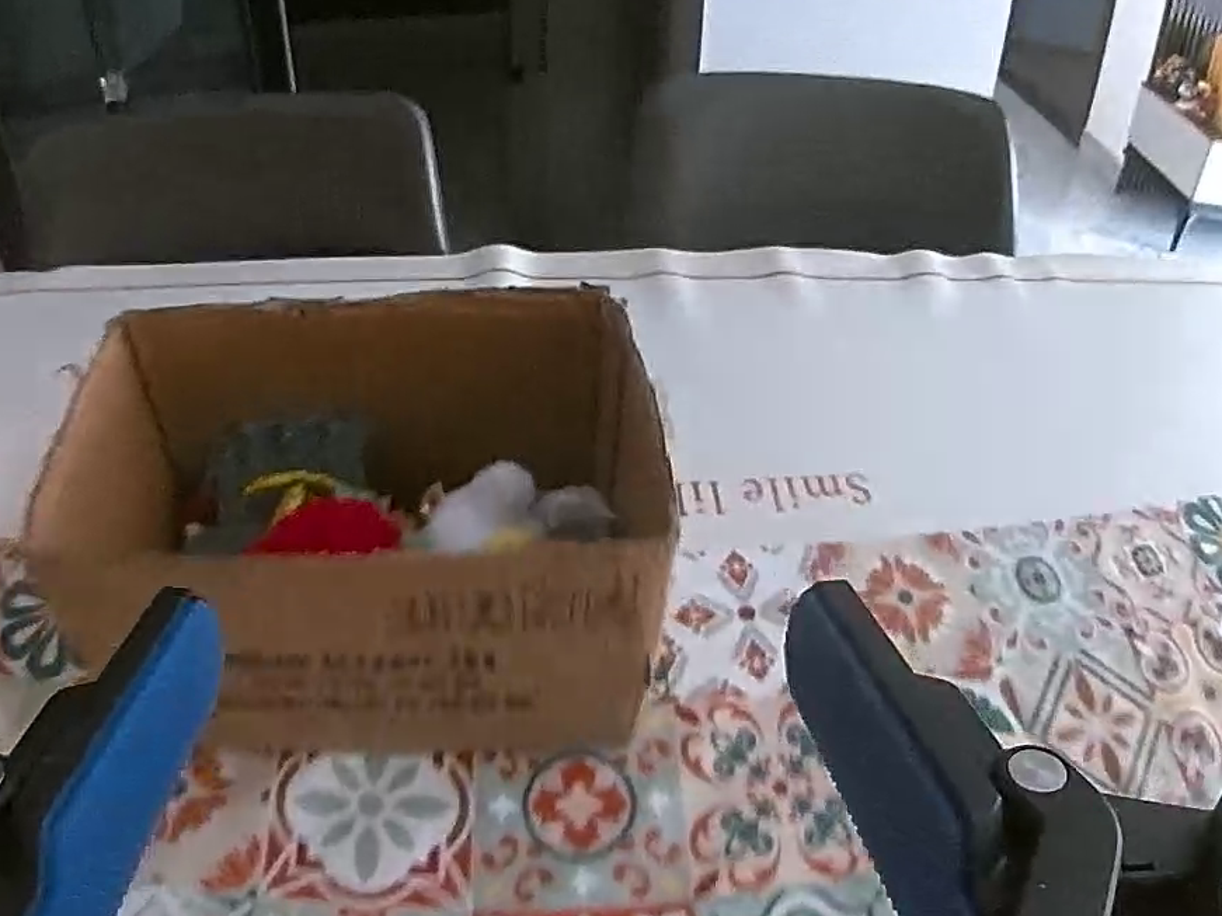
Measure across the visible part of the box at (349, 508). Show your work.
Real size ≈ 19.7 cm
Edges: (347, 302), (353, 750)
Size in the image = √((353 − 347)² + (750 − 302)²) = 448 px
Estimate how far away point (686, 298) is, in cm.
62.6
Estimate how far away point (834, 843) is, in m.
0.317
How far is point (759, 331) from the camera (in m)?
0.594
